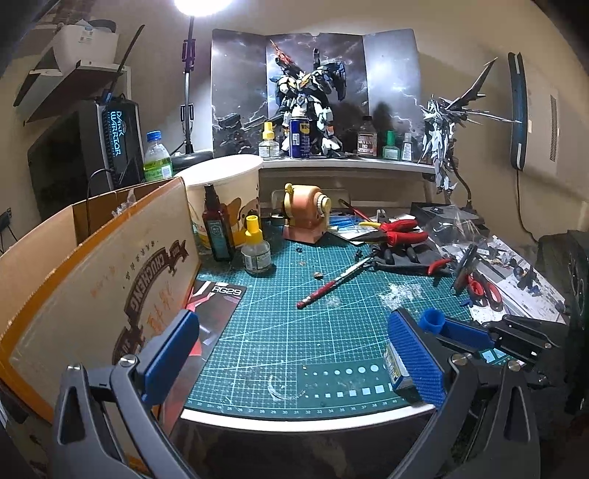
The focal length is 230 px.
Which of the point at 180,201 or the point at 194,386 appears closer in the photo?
the point at 194,386

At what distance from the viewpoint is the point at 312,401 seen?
169 mm

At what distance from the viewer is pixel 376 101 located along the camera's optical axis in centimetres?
50.6

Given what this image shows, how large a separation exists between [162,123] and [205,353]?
0.639 meters

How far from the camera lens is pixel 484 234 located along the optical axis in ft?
1.206

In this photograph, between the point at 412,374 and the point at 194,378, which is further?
the point at 194,378

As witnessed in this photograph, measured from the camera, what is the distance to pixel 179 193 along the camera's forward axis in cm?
29.4

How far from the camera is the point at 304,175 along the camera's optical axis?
57.6 cm

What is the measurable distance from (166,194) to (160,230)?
0.174 ft

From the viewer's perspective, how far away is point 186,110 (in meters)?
0.461

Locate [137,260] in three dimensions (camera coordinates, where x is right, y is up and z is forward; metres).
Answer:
(-0.143, -0.012, 0.173)

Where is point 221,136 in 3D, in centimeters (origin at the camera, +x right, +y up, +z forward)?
(-16.9, 26.0, 47.2)

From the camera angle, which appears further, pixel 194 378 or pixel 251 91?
pixel 251 91

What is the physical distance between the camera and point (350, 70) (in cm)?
48.1

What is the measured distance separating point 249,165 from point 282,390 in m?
0.337

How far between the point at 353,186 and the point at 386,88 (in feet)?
0.994

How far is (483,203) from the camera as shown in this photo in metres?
0.644

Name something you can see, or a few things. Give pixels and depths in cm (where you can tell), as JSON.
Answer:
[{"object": "green cutting mat", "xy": [294, 331], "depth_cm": 24.6}, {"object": "cardboard box", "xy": [92, 279]}]
